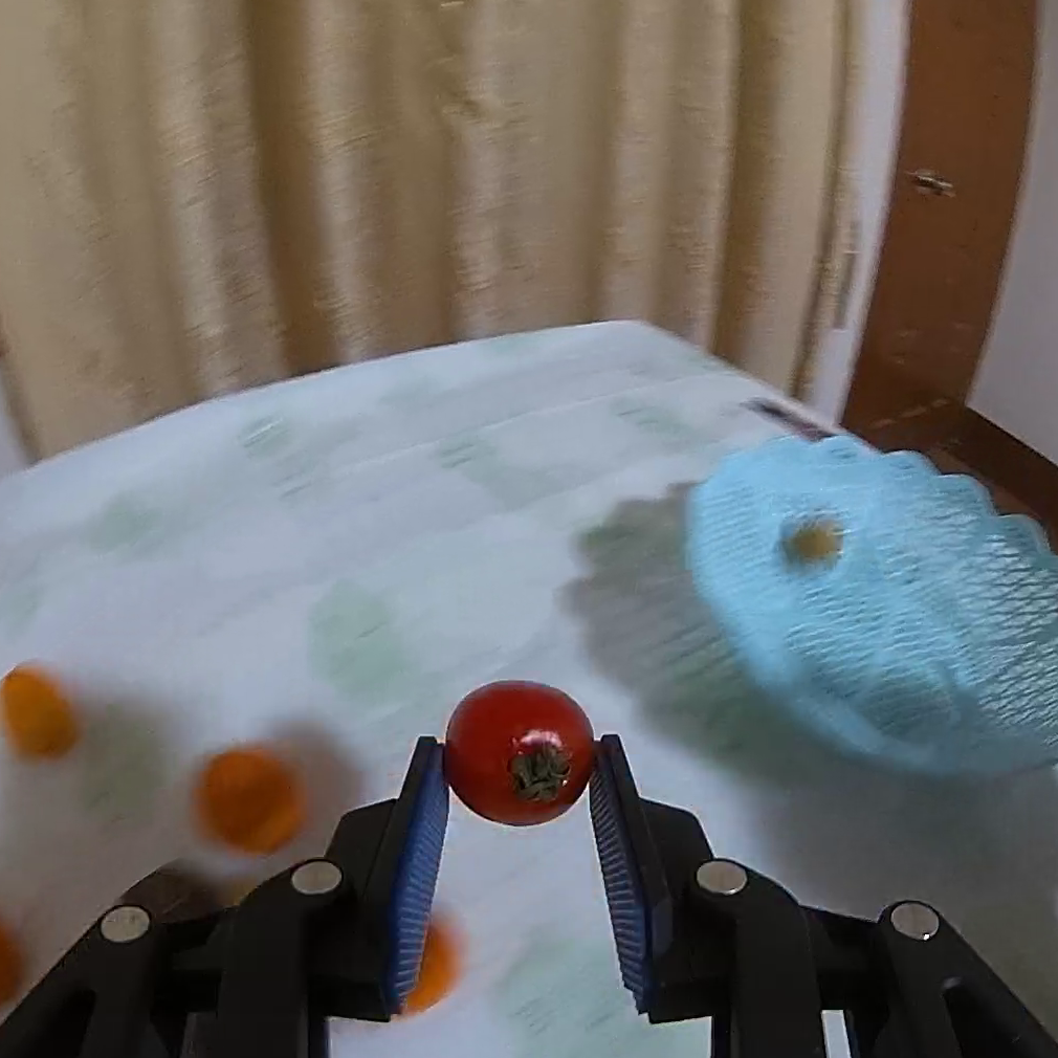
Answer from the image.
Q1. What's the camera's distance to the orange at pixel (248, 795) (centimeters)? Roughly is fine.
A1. 19 centimeters

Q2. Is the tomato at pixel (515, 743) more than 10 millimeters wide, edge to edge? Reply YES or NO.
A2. YES

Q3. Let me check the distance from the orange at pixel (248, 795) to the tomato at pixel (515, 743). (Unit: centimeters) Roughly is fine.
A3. 12 centimeters

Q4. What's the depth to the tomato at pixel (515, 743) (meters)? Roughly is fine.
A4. 0.11 meters

